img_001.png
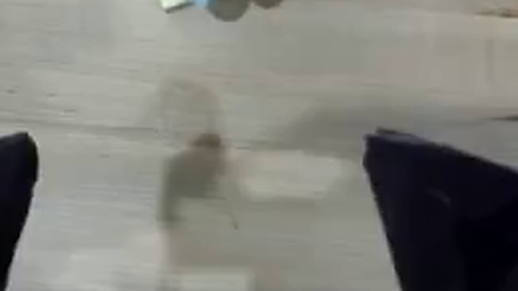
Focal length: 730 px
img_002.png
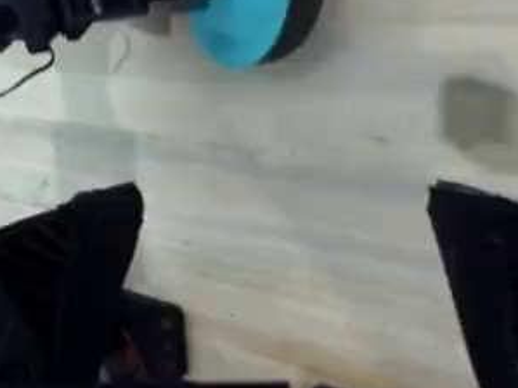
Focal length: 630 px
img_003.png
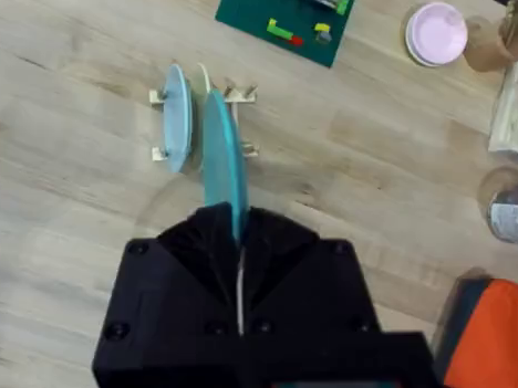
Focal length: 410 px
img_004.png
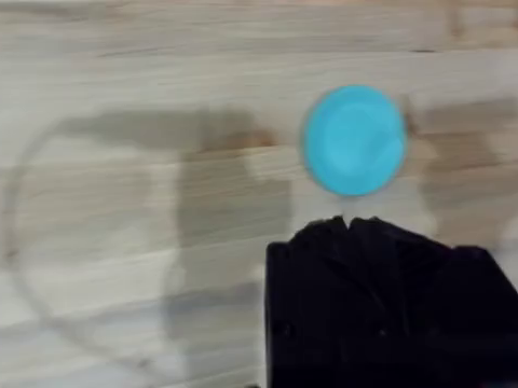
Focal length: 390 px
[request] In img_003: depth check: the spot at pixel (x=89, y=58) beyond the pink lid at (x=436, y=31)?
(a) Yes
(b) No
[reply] b
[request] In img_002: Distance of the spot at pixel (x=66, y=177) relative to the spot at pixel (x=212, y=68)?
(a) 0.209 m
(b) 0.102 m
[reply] a
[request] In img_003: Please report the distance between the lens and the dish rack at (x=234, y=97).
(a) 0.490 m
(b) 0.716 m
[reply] a
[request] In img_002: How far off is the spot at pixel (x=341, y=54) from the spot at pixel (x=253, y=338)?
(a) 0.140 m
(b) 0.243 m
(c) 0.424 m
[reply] b
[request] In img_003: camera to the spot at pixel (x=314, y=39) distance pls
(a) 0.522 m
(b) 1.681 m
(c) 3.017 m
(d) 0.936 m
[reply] a
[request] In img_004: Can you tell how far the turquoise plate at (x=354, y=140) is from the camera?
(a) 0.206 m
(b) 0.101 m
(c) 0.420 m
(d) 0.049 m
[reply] c
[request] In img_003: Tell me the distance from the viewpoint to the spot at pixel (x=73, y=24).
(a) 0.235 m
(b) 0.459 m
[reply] b
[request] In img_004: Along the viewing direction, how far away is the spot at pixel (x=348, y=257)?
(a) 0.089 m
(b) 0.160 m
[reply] b
